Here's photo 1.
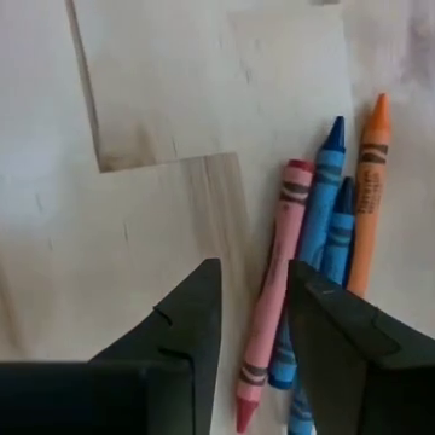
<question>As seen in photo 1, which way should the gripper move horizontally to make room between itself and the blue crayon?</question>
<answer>left</answer>
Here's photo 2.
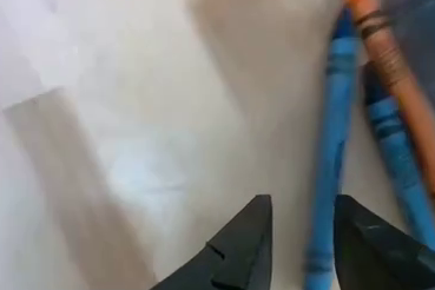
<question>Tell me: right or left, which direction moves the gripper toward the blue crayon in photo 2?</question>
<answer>right</answer>
